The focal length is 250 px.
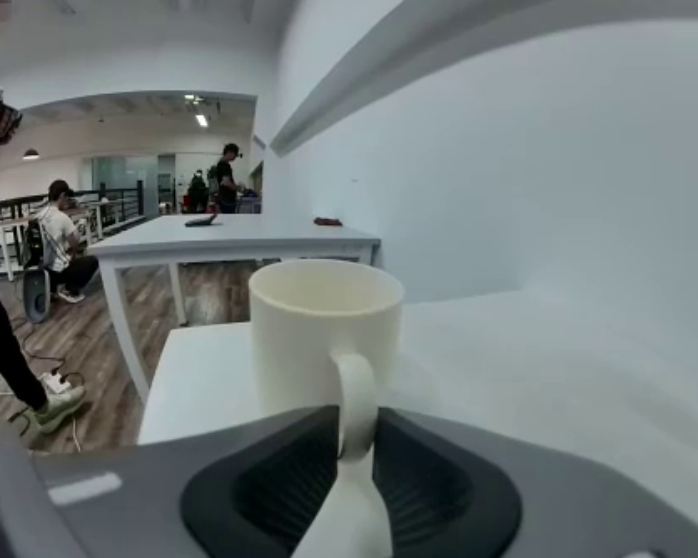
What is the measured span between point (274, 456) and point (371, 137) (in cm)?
110.8

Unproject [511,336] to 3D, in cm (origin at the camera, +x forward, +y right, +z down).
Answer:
(26.4, 19.4, 6.8)

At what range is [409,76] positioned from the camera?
71.4cm

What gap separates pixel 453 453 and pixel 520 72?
0.681m

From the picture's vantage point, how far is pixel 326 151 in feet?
4.683

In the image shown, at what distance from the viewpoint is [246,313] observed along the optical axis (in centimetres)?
179.0

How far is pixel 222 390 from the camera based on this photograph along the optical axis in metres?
0.159

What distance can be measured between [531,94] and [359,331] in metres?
0.607

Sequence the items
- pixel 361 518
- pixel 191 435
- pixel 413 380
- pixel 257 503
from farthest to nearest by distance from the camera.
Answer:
pixel 413 380
pixel 191 435
pixel 361 518
pixel 257 503

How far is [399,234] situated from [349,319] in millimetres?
759

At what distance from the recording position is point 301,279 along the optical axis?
0.470 feet

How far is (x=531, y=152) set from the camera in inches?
15.97

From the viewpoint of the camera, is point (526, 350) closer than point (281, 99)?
Yes

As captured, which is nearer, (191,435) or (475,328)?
(191,435)

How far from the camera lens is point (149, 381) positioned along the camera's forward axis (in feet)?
2.527

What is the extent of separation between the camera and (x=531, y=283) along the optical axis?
0.432 meters

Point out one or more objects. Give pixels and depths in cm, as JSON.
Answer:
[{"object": "white table", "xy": [201, 368], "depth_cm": 17.6}, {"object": "cream cup", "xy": [324, 321], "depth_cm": 10.8}]

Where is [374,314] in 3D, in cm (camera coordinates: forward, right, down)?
(11.2, 1.2, 1.6)
